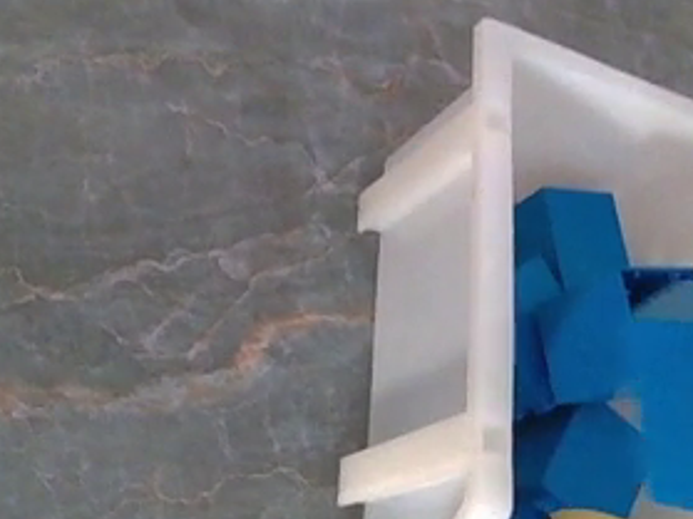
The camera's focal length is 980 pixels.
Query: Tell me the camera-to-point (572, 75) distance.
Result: I'd estimate 29.1cm.
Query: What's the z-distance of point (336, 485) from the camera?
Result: About 29.7cm.
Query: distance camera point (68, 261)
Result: Roughly 28.2cm from the viewpoint.
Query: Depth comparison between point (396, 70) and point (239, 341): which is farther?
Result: Point (396, 70), I'd say.
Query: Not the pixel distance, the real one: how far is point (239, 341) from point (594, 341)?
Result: They're about 10.6cm apart.
